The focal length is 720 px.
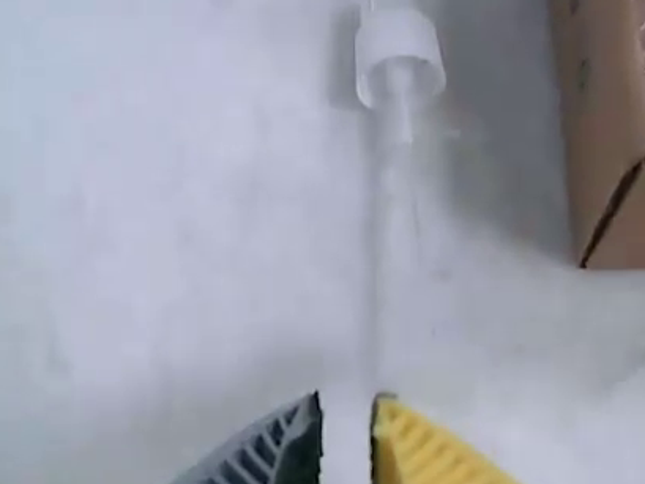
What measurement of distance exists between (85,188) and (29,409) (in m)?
0.055

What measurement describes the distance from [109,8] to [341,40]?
66 mm

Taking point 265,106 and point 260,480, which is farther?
point 265,106

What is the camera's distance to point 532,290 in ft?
0.560

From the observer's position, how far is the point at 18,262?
179mm

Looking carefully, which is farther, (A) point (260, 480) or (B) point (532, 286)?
(B) point (532, 286)

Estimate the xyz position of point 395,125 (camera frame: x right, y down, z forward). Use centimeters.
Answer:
(1.9, -3.1, 18.7)

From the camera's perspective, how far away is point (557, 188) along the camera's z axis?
0.179 metres

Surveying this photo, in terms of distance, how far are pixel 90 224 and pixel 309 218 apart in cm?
5.4

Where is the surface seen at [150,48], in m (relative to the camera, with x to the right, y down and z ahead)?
(-0.047, -0.053, 0.200)

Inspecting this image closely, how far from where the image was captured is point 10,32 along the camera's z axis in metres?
0.205

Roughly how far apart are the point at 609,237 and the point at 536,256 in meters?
0.021

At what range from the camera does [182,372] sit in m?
0.171

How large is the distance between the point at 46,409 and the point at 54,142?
0.224ft

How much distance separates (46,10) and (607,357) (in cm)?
17.6

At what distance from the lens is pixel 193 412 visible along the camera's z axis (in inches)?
6.59

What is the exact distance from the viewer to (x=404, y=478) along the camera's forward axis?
10.5 centimetres

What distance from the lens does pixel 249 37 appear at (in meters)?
0.199

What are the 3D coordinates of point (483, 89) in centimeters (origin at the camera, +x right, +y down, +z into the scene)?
(4.3, -4.1, 18.9)

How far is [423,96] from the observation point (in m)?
0.188

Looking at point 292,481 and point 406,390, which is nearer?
point 292,481
